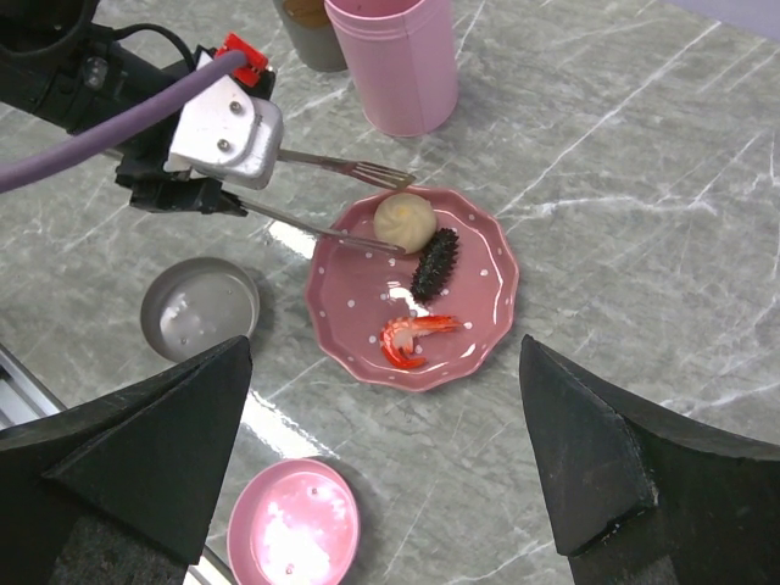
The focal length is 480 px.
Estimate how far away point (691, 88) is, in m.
0.47
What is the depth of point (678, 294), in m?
0.42
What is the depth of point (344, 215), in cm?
46.7
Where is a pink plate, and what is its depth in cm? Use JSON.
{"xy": [356, 289], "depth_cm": 46.0}
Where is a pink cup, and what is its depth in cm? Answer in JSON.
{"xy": [396, 43], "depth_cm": 38.5}
